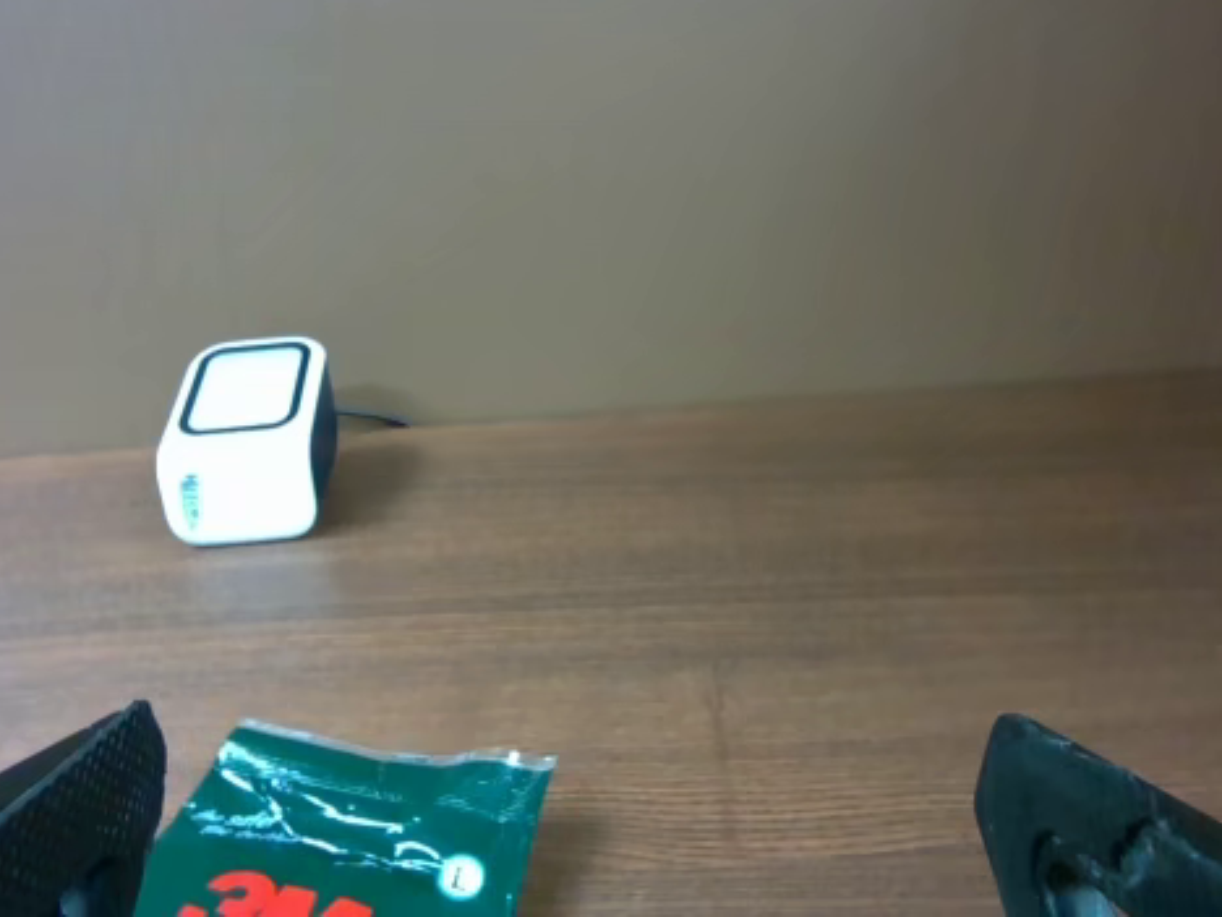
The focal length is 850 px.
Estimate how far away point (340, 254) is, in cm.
59.8
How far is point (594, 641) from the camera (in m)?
0.407
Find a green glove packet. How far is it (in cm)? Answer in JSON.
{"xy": [327, 829], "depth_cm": 29.0}
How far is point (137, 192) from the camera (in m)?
0.574
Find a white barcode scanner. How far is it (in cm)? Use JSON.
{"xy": [246, 455], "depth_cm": 48.9}
